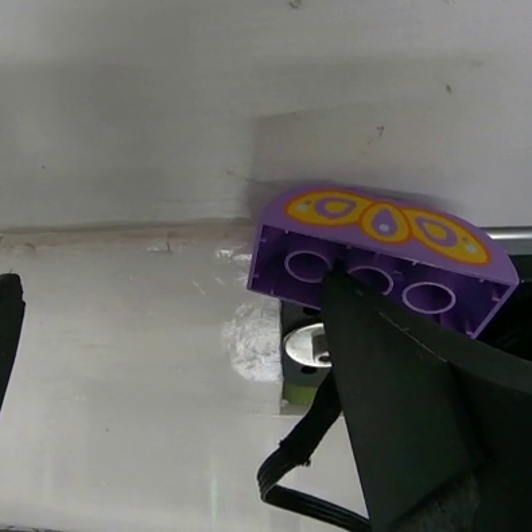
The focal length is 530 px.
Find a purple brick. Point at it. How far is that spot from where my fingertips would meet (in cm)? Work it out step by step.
Where the fingertips would meet: pixel (171, 281), depth ≈ 14.9 cm
Purple brick: pixel (427, 259), depth ≈ 12.3 cm
Ahead = object depth - fingertip depth = 12.3 - 14.9 = -2.6 cm
Right of the fingertips ≈ 6.0 cm
Down from the fingertips ≈ -0.8 cm
Straight-line distance = sqrt(ahead^2 + right^2 + down^2) = sqrt((-2.6)^2 + 6.0^2 + (-0.8)^2) = 6.6 cm
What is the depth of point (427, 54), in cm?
11.7
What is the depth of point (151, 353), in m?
0.219
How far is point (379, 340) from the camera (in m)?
0.102
